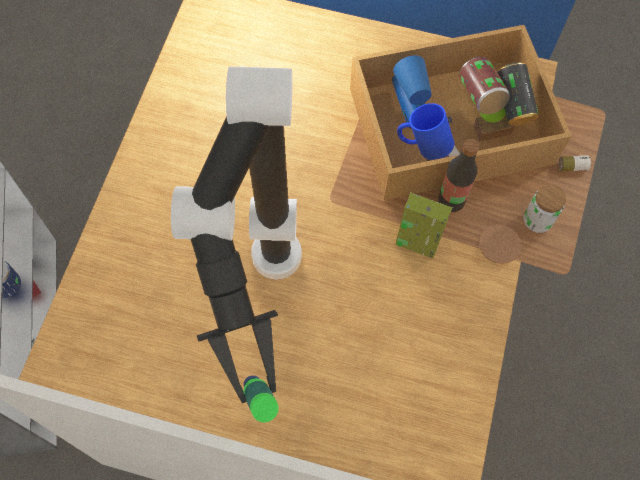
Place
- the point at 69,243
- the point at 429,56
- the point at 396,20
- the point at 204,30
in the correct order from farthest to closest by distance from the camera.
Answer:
the point at 69,243 > the point at 396,20 > the point at 204,30 > the point at 429,56

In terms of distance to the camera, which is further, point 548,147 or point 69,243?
point 69,243

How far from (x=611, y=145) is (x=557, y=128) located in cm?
116.8

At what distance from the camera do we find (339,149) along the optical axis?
1.805 meters

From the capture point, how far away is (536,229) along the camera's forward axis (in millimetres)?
1709

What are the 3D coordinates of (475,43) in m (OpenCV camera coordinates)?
(0.351, -0.444, 1.807)

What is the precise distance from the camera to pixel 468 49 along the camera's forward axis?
182.2 centimetres

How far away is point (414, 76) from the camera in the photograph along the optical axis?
1.706 m

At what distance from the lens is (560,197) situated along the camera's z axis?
5.371 ft

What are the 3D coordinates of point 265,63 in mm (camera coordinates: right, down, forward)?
(-129, -419, 1898)

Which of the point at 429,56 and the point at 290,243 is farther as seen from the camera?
the point at 429,56

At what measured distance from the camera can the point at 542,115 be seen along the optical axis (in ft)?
5.854

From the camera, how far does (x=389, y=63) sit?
179.8cm

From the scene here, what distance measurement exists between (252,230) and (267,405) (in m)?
0.387

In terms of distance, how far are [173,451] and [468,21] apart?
1319 mm

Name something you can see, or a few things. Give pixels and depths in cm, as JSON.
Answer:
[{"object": "mug", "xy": [431, 139], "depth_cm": 168.3}]

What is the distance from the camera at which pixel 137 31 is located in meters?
2.945

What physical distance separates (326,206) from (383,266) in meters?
0.185
